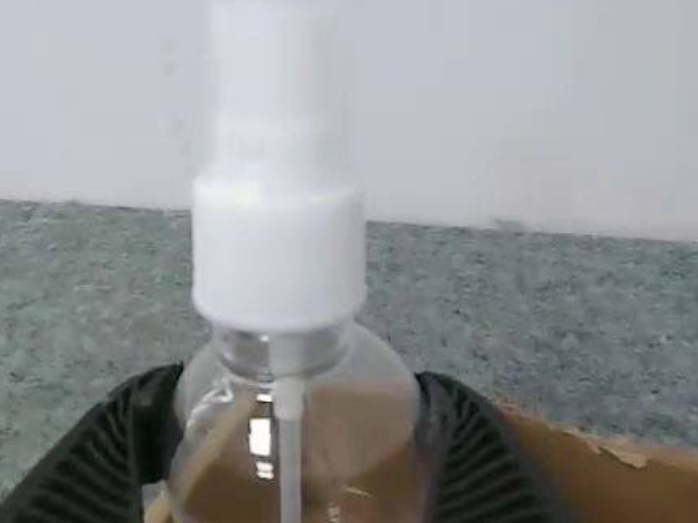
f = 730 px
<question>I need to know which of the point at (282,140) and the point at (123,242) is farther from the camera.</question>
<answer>The point at (123,242)</answer>
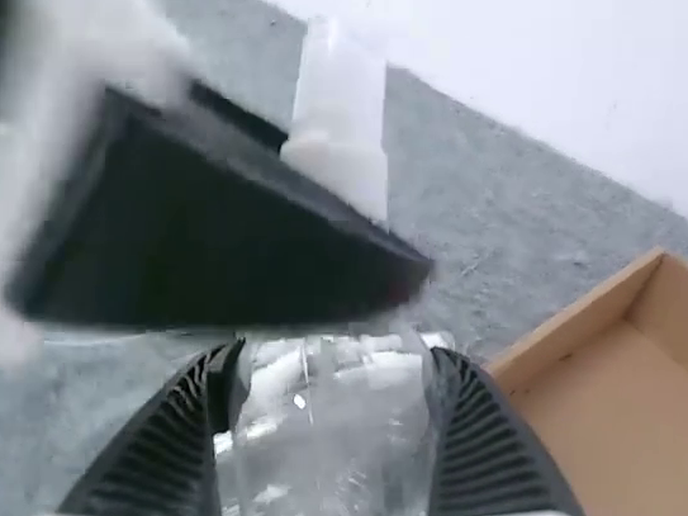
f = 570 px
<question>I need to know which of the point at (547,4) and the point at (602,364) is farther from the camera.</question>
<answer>The point at (547,4)</answer>
